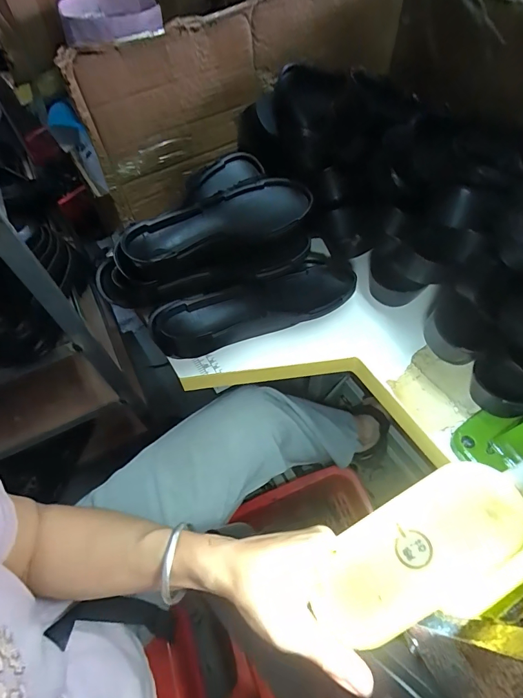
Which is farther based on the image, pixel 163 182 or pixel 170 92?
pixel 163 182

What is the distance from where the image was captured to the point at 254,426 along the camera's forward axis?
1.809 feet

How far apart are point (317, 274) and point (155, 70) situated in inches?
12.94

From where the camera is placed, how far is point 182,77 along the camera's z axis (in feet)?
1.723

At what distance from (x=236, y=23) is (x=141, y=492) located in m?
0.617

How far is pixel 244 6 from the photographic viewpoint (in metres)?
0.505

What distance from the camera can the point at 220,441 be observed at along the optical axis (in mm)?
532

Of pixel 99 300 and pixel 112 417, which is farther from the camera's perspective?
pixel 99 300

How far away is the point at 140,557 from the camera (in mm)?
308

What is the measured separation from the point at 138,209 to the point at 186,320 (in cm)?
22.1

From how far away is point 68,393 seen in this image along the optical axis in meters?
0.820

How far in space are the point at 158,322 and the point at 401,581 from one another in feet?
1.295

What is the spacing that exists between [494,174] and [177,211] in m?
0.355

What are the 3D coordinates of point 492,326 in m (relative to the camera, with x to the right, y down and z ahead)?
(0.227, -0.022, 0.379)

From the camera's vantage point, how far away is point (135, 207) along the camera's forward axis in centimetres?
56.8

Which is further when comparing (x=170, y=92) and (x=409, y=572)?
(x=170, y=92)

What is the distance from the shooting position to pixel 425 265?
435 millimetres

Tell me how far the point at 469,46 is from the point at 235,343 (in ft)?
1.743

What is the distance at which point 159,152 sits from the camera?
0.537 meters

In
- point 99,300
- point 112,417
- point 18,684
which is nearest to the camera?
point 18,684

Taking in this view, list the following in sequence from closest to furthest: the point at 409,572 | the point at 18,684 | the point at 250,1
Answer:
the point at 409,572, the point at 18,684, the point at 250,1

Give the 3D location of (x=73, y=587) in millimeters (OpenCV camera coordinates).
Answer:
(-159, 202, 326)

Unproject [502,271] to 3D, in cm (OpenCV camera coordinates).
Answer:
(22.7, -7.3, 36.3)
